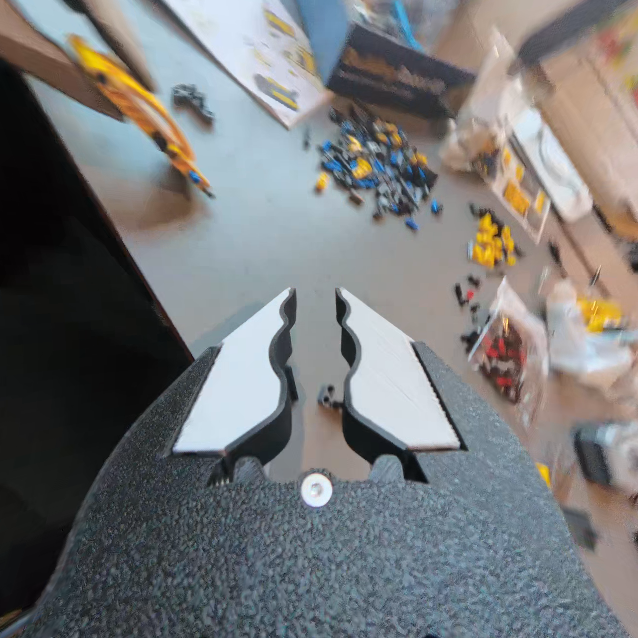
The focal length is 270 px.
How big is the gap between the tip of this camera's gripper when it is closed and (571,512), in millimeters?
233

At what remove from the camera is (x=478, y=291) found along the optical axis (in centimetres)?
30.5

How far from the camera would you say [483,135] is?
0.32m

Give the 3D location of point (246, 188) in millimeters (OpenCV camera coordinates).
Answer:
(-57, -103, 212)

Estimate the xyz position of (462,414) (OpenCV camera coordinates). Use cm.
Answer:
(3.8, 2.5, 7.1)

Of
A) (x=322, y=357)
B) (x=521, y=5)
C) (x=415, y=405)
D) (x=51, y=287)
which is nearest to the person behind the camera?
(x=415, y=405)

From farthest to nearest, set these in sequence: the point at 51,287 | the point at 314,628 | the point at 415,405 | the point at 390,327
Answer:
the point at 51,287 → the point at 390,327 → the point at 415,405 → the point at 314,628

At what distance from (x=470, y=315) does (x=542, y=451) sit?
6.12 inches

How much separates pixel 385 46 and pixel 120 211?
282 millimetres

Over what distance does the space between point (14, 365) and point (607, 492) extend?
0.58 meters

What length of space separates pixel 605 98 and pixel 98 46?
0.58 m

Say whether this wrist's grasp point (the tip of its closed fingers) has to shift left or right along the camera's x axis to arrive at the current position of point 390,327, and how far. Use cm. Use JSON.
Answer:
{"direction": "right", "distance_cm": 2.9}

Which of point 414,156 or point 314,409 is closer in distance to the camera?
point 314,409

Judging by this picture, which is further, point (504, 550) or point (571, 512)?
point (571, 512)

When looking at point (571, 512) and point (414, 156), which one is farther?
point (414, 156)

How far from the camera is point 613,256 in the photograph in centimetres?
51.1

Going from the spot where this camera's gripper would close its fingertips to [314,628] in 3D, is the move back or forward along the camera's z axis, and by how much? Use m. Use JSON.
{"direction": "back", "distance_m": 0.116}

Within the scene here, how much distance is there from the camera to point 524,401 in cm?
27.1

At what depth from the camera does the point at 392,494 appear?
51 mm

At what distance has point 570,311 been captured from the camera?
1.052 feet

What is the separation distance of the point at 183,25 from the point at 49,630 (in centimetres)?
35.7

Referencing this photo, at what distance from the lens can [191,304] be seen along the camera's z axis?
173 millimetres

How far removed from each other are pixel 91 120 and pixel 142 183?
0.165 feet

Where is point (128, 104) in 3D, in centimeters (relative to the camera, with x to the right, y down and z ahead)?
(-9.0, -10.2, 12.7)

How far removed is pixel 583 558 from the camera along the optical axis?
255 millimetres

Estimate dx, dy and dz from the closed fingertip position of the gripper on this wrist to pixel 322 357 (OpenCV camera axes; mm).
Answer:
(3, 43, 49)

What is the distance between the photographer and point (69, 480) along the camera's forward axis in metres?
0.19
